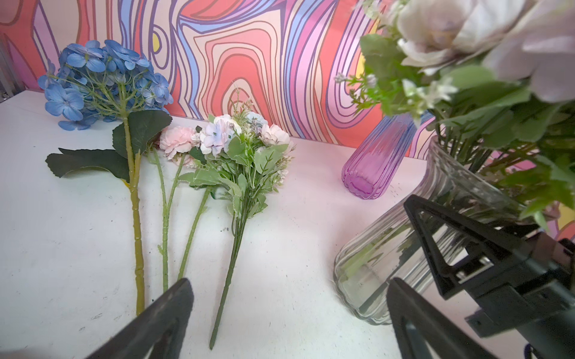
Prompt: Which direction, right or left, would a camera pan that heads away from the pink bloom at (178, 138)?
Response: right

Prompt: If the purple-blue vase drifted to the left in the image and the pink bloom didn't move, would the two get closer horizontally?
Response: yes

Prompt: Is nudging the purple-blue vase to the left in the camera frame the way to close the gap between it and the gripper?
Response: yes

